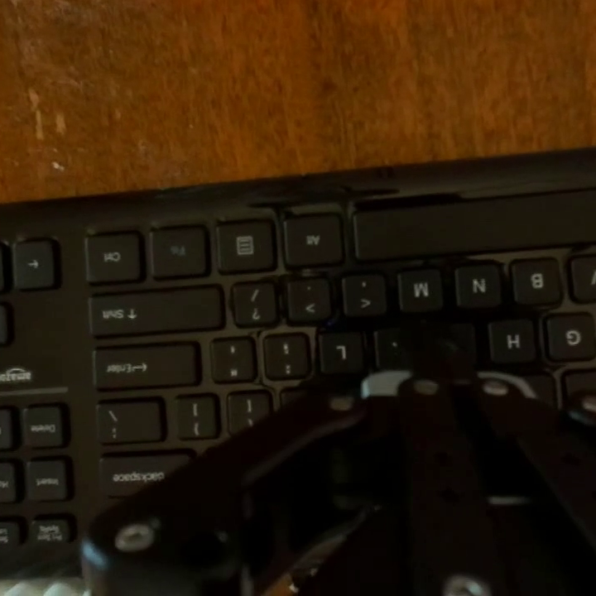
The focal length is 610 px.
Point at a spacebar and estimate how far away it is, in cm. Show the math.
Location: (523, 223)
Endpoints: (526, 195), (530, 247)
Size in pixels = sqrt((530 - 526)^2 + (247 - 195)^2) = 52 px
Real size ≈ 1.7 cm
Depth = focal length * real size / size in pixels = 610 * 1.7 / 52 = 19.9 cm
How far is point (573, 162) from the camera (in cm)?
20.3
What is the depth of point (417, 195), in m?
0.21
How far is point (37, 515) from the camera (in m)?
0.22
